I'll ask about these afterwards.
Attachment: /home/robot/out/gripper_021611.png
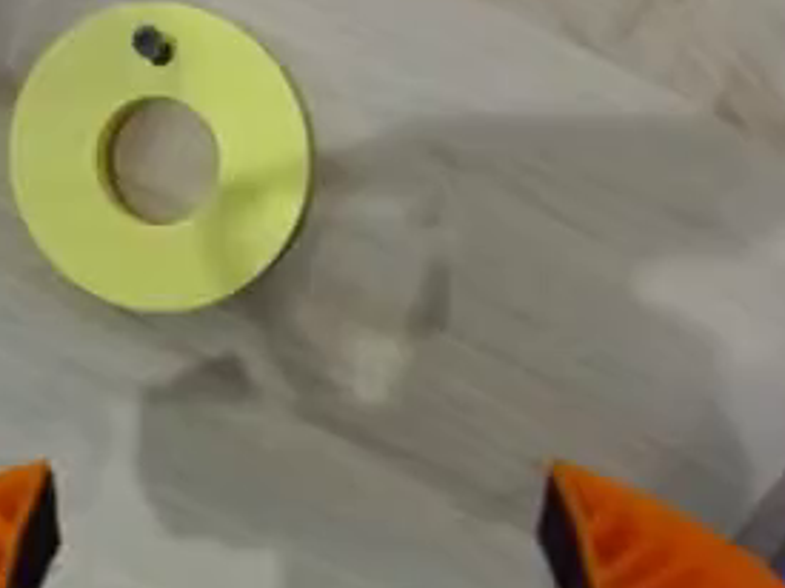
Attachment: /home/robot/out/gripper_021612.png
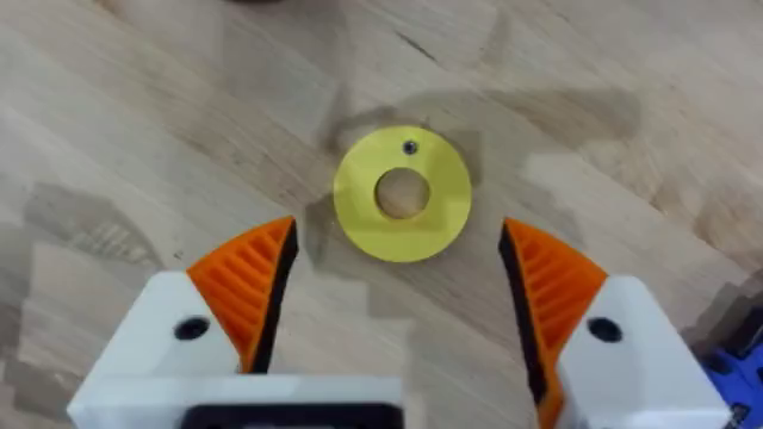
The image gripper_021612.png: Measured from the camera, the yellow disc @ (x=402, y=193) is 29.6 centimeters away.
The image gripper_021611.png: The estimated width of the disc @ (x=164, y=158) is 8.8 centimeters.
